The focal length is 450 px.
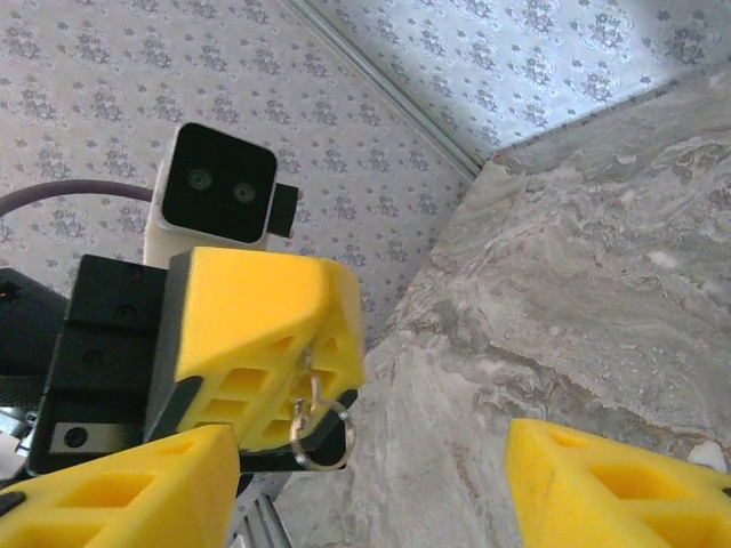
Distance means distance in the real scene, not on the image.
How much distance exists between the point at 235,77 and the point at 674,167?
0.647 metres

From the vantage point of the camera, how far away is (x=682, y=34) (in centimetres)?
49.4

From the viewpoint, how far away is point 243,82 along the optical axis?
748 mm

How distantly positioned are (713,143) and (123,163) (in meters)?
0.744

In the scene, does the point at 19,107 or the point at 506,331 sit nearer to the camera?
the point at 506,331

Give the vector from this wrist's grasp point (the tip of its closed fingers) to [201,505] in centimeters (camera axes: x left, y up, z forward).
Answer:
(2.9, -0.4, -1.8)

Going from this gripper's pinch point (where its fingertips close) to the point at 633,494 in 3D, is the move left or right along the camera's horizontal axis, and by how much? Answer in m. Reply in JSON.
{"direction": "right", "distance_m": 0.043}

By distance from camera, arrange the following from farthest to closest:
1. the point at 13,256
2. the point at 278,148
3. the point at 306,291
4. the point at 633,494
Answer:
the point at 278,148 > the point at 13,256 > the point at 306,291 > the point at 633,494

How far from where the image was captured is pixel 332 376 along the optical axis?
0.118 meters

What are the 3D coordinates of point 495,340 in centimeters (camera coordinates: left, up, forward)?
(-14.6, -7.6, 50.9)

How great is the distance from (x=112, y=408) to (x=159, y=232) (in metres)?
0.067

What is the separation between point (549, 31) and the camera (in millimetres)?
583

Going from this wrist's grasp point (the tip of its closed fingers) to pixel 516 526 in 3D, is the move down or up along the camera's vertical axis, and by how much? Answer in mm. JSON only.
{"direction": "down", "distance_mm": 163}

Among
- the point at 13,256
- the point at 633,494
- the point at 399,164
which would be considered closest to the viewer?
the point at 633,494

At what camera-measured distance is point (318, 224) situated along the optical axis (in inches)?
31.31

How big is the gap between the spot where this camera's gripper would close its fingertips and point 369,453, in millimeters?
515

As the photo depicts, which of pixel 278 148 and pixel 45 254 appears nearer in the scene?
pixel 45 254

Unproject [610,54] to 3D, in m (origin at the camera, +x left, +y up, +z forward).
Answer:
(-0.309, 0.280, 0.561)

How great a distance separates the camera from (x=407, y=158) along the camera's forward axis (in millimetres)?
866

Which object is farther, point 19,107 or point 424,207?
point 424,207

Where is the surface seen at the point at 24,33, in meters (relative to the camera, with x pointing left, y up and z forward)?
(0.483, 0.340, 0.625)

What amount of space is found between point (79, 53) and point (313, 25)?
0.376 metres

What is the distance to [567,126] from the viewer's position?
68.6cm

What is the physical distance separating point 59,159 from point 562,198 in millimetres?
703

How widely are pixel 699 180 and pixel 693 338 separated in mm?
174

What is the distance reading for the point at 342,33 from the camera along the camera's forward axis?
802 millimetres

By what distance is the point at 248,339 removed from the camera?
99mm
